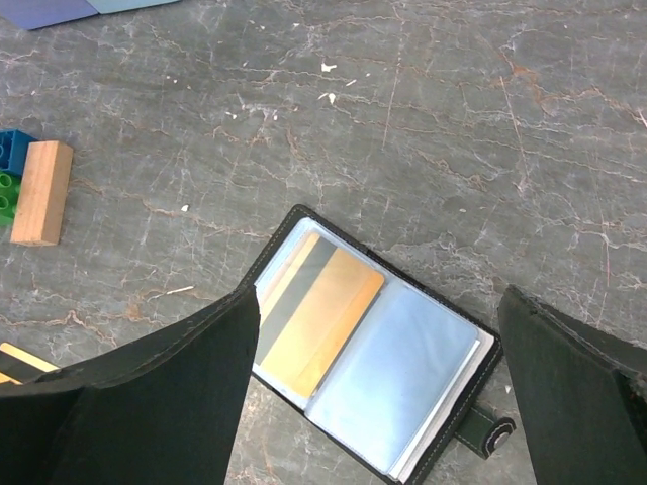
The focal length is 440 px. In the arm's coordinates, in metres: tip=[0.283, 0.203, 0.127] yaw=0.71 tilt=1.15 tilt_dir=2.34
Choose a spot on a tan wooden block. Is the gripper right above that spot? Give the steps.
Tan wooden block: pixel (37, 219)
Where the gripper would land: (404, 319)
Offset right in the picture ~ -0.253 m
Offset up in the picture ~ 0.070 m
Picture right, in the arm's axes = (cos(yaw), sin(yaw)) = (cos(0.71), sin(0.71)) = (0.758, 0.652)
Picture up, in the arm's axes = (-sin(yaw), cos(yaw)) = (-0.652, 0.758)
Move = offset right * picture right + offset up * picture up = -0.253 * (0.758, 0.652) + 0.070 * (-0.652, 0.758) = (-0.237, -0.112) m
Goal = tip + move = (0.283, 0.203) + (-0.237, -0.112) = (0.046, 0.091) m
Length of the move = sqrt((-0.237)**2 + (-0.112)**2) = 0.262 m
Lined up (within 0.02 m)? 0.262 >= 0.02, so no
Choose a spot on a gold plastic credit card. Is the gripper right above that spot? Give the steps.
Gold plastic credit card: pixel (324, 287)
Where the gripper would land: (404, 319)
Offset right in the picture ~ -0.049 m
Offset up in the picture ~ 0.020 m
Picture right, in the arm's axes = (cos(yaw), sin(yaw)) = (cos(0.71), sin(0.71)) = (0.758, 0.652)
Picture up, in the arm's axes = (-sin(yaw), cos(yaw)) = (-0.652, 0.758)
Move = offset right * picture right + offset up * picture up = -0.049 * (0.758, 0.652) + 0.020 * (-0.652, 0.758) = (-0.050, -0.017) m
Goal = tip + move = (0.283, 0.203) + (-0.050, -0.017) = (0.233, 0.186) m
Length of the move = sqrt((-0.050)**2 + (-0.017)**2) = 0.053 m
Lined up (within 0.02 m)? 0.053 >= 0.02, so no
